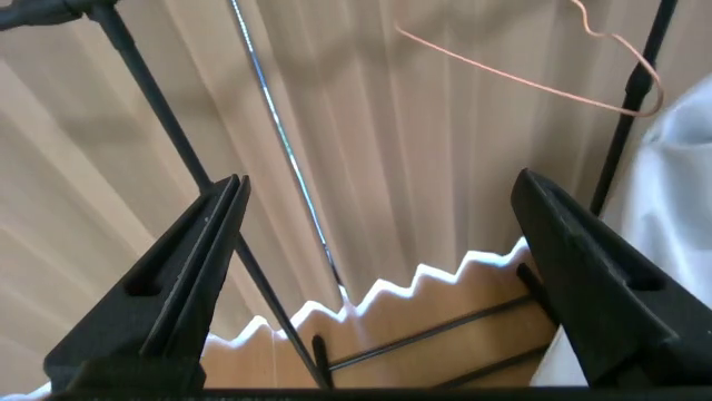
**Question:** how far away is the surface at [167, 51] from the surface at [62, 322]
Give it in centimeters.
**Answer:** That's roughly 82.1 centimeters.

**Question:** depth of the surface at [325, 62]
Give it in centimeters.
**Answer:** About 62.0 centimeters from the camera.

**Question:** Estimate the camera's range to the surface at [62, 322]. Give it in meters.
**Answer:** I'd say 0.931 meters.

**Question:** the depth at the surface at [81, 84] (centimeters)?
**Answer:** The camera is 56.0 centimeters from the surface at [81, 84].

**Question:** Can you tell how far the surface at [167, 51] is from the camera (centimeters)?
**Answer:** About 56.1 centimeters.

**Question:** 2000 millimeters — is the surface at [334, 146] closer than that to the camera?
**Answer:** Yes.

